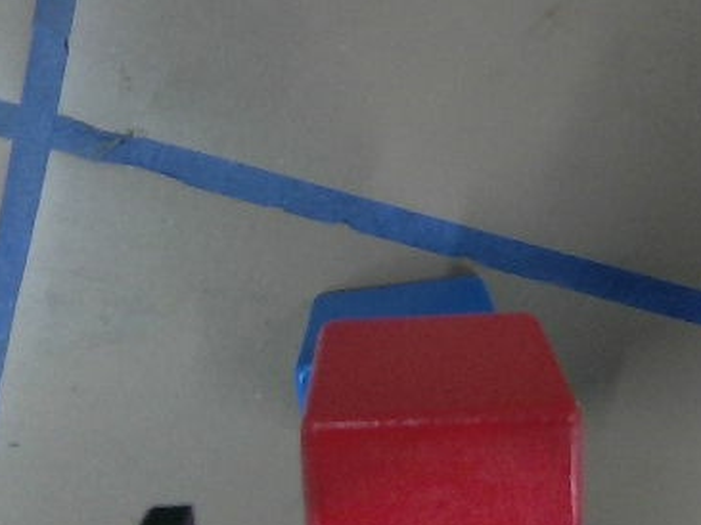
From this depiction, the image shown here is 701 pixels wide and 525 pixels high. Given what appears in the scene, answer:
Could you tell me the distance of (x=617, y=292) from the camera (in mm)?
248

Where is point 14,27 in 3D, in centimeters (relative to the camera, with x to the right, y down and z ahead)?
(-8.8, -6.1, 23.3)

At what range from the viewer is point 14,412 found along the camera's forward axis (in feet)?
0.873

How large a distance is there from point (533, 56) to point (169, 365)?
0.437 feet

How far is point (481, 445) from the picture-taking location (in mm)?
159

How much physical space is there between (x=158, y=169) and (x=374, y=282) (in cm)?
6.7

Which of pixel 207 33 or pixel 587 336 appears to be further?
pixel 587 336

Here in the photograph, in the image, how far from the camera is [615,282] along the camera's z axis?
24.7cm

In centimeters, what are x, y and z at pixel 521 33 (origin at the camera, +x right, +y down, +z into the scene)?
(4.5, -6.0, 22.8)

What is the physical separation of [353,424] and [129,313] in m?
0.115

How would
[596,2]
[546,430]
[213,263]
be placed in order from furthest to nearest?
[213,263] → [596,2] → [546,430]

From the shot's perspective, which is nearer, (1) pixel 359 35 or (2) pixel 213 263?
(1) pixel 359 35

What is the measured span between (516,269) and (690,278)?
1.93 inches

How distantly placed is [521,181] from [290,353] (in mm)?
82

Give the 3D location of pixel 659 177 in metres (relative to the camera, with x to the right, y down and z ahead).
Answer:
(0.084, -0.023, 0.237)

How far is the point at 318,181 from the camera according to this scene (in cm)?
24.2

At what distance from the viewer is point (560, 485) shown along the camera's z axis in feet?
0.525

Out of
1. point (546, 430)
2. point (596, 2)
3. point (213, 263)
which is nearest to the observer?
point (546, 430)

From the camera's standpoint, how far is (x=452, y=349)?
0.185 meters

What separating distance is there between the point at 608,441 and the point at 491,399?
0.114m

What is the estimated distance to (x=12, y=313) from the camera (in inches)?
10.12

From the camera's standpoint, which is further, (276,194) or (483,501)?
(276,194)

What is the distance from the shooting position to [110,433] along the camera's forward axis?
267mm
